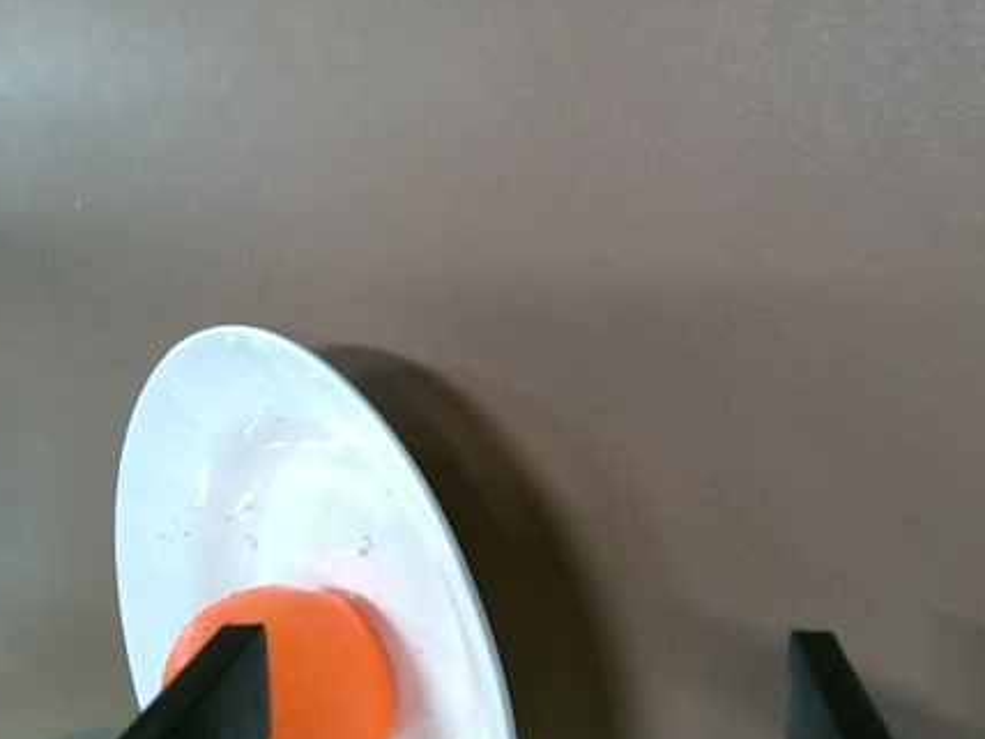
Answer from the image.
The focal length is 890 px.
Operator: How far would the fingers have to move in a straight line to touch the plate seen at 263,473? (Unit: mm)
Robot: Distance from the fingertips to the plate seen at 263,473: 187 millimetres.
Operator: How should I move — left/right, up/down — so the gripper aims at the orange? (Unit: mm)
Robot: Along its own axes, the gripper should go toward the orange by 68 millimetres to the left and 57 millimetres down.
